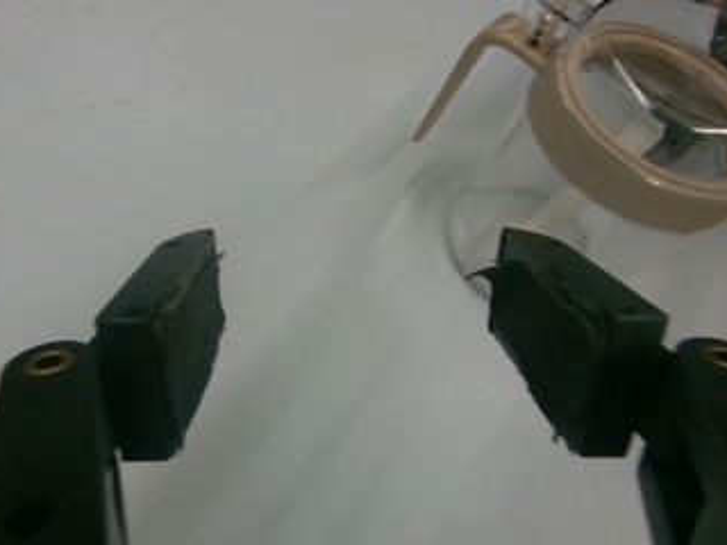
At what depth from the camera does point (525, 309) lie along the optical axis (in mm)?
95

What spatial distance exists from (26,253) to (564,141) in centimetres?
19.7

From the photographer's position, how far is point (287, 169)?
23.4cm

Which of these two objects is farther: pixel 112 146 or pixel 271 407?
pixel 112 146

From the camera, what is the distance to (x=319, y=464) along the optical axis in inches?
6.88

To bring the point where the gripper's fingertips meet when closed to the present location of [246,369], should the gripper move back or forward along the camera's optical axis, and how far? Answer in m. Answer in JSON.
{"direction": "forward", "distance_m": 0.072}

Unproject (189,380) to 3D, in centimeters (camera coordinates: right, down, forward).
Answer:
(-2.9, 1.8, 8.1)

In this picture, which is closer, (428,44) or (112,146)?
(112,146)

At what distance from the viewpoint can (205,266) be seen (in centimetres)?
9.2

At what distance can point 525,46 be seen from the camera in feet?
0.566

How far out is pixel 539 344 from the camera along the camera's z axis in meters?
0.090

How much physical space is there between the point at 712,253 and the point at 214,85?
11.02 inches

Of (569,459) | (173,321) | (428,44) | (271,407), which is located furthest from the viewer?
(428,44)

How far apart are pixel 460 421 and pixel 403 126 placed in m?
0.156

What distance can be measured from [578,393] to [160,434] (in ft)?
0.215

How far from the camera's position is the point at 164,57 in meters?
0.248

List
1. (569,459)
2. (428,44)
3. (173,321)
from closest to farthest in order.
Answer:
(173,321)
(569,459)
(428,44)

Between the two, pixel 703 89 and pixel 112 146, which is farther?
pixel 112 146

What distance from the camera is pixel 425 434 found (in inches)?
7.51

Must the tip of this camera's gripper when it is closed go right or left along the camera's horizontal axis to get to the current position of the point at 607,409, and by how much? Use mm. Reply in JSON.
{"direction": "right", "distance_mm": 37}

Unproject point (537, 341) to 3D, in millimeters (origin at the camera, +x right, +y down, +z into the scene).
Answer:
(31, 12, 91)

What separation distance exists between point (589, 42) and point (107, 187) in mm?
195

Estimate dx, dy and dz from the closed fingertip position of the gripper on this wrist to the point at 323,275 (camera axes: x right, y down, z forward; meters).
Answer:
(-0.018, -0.001, 0.100)

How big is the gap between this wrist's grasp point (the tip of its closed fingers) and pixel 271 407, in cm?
9.0

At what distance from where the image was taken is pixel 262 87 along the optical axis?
25.5 centimetres

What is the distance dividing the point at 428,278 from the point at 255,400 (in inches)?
3.70

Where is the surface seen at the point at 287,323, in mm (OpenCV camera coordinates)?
(-31, 21, 197)
